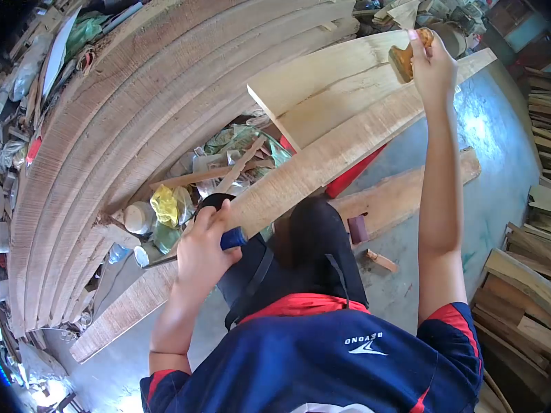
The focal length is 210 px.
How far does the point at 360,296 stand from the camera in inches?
19.61

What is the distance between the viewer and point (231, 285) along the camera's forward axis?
1.731 ft

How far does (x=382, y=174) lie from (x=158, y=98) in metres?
0.901

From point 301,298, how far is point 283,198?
0.229 meters

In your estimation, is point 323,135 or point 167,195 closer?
point 323,135

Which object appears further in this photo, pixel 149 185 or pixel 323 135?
pixel 149 185

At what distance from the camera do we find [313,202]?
68.1 centimetres

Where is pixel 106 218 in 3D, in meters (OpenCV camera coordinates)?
(-0.611, 0.036, 0.582)

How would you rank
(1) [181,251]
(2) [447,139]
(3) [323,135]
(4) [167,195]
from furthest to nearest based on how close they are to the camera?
(4) [167,195], (3) [323,135], (1) [181,251], (2) [447,139]

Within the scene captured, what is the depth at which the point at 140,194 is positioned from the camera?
2.454ft

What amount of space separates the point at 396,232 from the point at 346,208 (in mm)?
277

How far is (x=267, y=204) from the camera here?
35.1 cm

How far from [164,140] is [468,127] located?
169.2 cm

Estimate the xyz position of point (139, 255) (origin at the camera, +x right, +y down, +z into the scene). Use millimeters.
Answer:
(-566, 195, 729)

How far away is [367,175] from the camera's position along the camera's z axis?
84.1 centimetres

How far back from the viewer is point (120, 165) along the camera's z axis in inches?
22.63

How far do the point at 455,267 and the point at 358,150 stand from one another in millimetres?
263

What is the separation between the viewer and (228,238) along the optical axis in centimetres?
30.9

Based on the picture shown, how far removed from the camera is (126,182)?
24.32 inches

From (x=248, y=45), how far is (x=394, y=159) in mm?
759

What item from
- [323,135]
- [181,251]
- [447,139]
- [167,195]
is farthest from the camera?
[167,195]

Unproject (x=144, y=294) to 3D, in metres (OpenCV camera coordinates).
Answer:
(-0.268, 0.175, 0.342)

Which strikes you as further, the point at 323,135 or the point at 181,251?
the point at 323,135
